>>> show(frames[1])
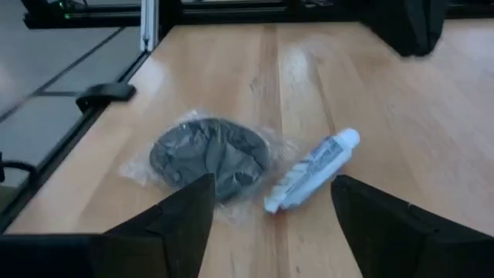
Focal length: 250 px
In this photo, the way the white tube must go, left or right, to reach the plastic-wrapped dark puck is left.
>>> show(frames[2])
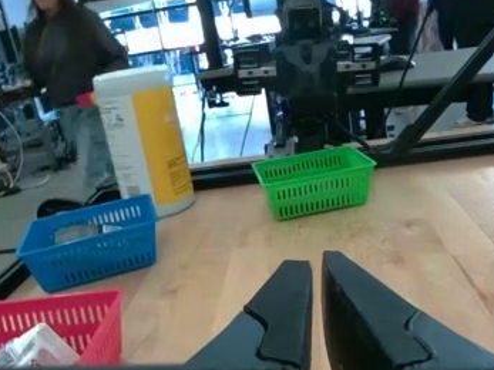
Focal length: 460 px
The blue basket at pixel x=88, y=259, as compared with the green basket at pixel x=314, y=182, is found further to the left in the image.
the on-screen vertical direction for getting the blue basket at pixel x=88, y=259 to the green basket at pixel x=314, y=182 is up
